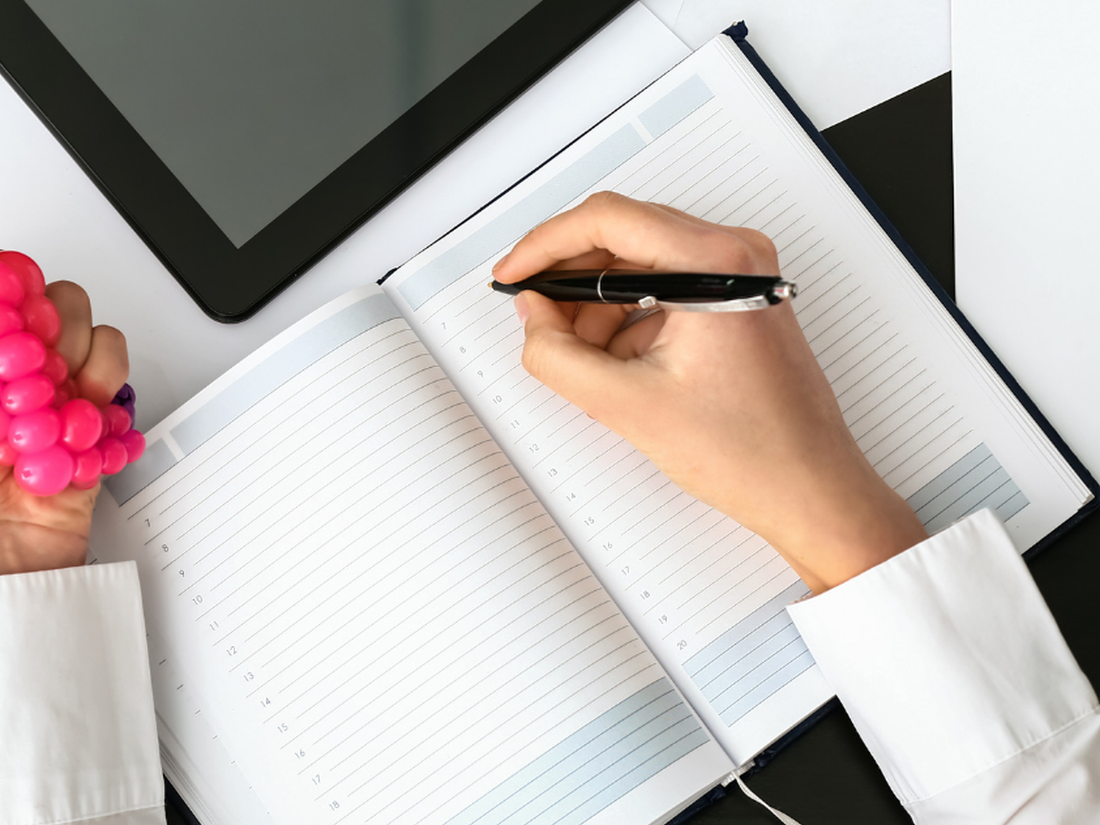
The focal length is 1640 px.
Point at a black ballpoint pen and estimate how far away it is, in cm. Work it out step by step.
Pixel: (655, 289)
Opposite edges: (491, 283), (795, 293)
Size in the image = √((795 − 491)² + (293 − 283)²) = 304 px
True size ≈ 9.5 cm
Distance from the camera = focal length × true size / size in the image = 1640 × 9.5 / 304 = 51.2 cm
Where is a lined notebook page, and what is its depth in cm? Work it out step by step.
Pixel: (847, 333)
Opposite edges: (595, 131), (824, 696)
Size in the image = √((824 − 595)² + (696 − 131)²) = 610 px
True size ≈ 21.1 cm
Distance from the camera = focal length × true size / size in the image = 1640 × 21.1 / 610 = 56.7 cm
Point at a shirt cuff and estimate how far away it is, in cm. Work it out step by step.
Pixel: (947, 657)
Opposite edges: (825, 591), (1066, 727)
Size in the image = √((1066 − 825)² + (727 − 591)²) = 277 px
True size ≈ 8.9 cm
Distance from the camera = focal length × true size / size in the image = 1640 × 8.9 / 277 = 52.7 cm
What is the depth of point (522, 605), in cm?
53.4
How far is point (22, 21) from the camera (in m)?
0.59
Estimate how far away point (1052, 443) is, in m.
0.56
